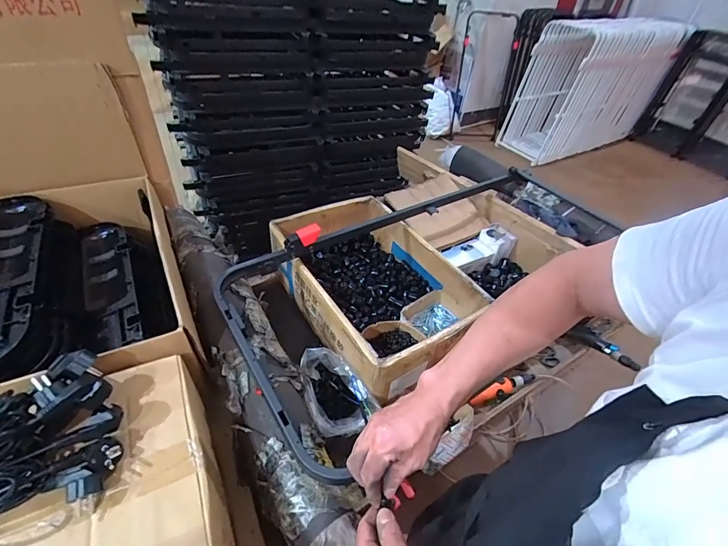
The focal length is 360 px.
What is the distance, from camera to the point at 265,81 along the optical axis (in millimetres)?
1329

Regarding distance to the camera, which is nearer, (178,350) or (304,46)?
(178,350)

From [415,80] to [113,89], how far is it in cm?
113.0

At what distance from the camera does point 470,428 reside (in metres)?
0.731

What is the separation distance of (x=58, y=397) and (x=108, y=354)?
10.1 cm

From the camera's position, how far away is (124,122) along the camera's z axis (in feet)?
2.658

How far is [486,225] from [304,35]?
935mm

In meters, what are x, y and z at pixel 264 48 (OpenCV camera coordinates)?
(-0.348, -0.785, 1.268)

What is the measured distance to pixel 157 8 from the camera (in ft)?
3.751

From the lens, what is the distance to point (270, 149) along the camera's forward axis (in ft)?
4.931

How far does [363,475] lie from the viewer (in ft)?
1.439

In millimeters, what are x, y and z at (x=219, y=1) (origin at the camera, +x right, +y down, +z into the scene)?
(-485, -910, 1216)

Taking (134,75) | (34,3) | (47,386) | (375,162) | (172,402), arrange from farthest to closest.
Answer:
(375,162) → (134,75) → (34,3) → (172,402) → (47,386)

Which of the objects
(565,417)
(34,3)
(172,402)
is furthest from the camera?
(565,417)

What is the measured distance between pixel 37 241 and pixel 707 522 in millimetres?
1005

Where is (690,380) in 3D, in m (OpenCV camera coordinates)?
(0.223, 0.073, 0.248)

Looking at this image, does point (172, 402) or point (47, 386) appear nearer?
point (47, 386)

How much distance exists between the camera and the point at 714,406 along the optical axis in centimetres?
22.6

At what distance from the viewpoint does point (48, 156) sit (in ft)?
2.646

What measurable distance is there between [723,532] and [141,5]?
5.278 ft

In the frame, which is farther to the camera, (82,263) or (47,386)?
(82,263)

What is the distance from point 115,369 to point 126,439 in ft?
0.362

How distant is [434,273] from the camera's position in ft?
3.176
